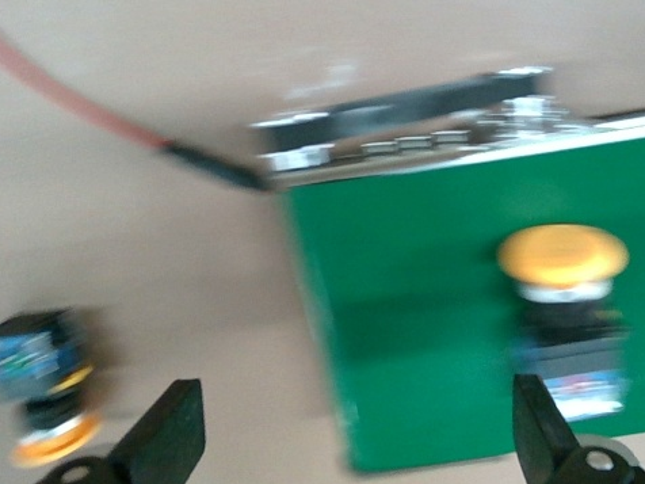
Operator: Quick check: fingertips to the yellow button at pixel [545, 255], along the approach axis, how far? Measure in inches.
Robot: 2.0 inches from the fingertips.
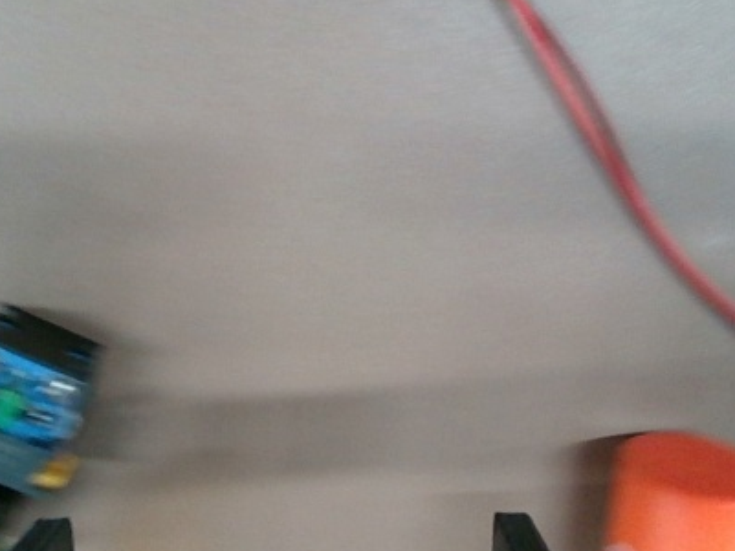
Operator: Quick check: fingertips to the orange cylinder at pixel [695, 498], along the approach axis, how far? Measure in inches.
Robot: 1.9 inches from the fingertips.
